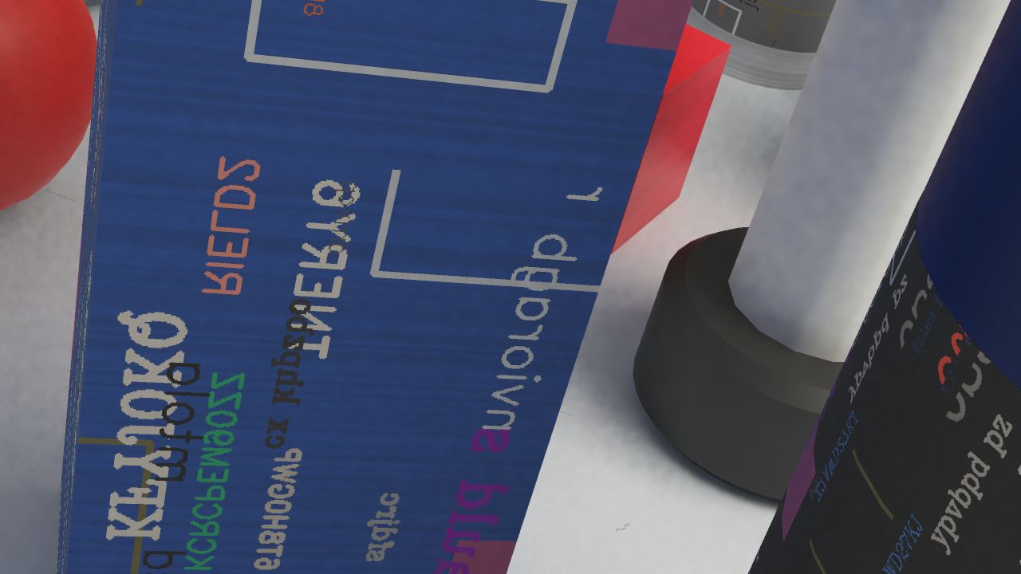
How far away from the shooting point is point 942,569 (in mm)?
170

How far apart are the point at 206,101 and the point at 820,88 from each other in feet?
0.58

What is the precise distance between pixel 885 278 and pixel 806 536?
0.03 metres

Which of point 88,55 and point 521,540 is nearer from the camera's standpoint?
point 521,540

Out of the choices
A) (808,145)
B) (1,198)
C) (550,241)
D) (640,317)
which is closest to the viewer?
(550,241)

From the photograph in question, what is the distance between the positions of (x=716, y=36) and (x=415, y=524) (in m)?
0.33

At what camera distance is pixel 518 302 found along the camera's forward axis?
21.6 centimetres

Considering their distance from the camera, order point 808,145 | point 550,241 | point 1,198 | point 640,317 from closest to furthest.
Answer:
point 550,241 → point 808,145 → point 1,198 → point 640,317

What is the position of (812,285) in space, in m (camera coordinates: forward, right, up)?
(0.347, 0.067, 0.000)

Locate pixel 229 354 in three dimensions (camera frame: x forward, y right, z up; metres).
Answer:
(0.212, -0.038, -0.009)

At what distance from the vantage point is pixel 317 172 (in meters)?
0.20

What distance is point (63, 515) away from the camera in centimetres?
27.8

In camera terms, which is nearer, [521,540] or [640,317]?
[521,540]

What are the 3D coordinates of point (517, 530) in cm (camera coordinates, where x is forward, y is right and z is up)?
(24.5, 0.1, -3.8)

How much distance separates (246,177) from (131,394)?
3.9 centimetres

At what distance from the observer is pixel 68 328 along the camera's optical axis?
1.180 ft

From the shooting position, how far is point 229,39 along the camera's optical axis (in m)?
0.18

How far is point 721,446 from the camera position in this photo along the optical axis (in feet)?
1.18

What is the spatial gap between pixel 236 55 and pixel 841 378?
0.276 feet

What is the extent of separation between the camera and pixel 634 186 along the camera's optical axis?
1.389 feet

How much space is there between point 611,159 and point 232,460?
7.0 centimetres

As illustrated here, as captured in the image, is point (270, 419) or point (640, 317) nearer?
point (270, 419)

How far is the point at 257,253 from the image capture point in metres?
0.20
